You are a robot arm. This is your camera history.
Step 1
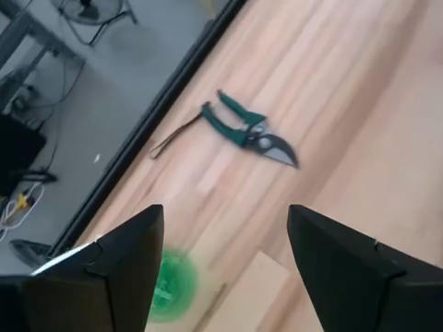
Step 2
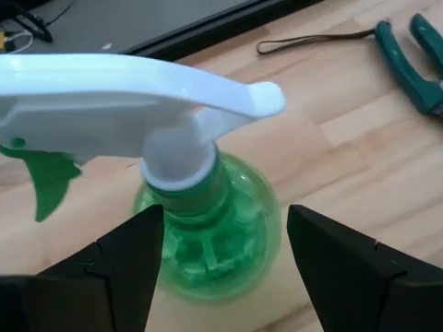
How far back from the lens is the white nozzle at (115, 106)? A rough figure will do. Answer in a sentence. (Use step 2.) The depth is 7 cm.
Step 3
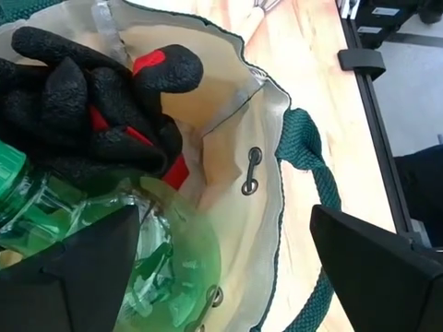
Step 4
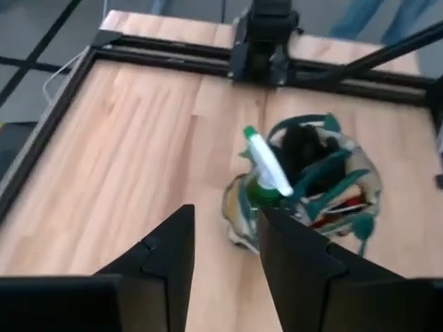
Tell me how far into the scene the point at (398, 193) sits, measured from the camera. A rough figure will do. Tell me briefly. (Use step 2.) Somewhere near 21 cm.
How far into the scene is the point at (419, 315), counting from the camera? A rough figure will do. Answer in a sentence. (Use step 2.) Its depth is about 5 cm.
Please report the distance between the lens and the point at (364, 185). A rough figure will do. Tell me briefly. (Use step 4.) 38 cm.
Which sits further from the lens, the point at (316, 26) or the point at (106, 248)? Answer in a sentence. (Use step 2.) I think the point at (316, 26).
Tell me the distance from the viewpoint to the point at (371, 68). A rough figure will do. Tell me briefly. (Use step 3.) 38 cm, roughly.
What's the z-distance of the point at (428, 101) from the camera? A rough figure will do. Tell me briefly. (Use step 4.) Roughly 64 cm.
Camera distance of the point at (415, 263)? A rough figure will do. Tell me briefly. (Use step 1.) Looks like 7 cm.
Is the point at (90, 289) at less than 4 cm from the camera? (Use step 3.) no
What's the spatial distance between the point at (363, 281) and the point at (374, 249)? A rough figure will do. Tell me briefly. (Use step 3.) Close to 1 cm.
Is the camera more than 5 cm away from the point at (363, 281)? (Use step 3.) yes
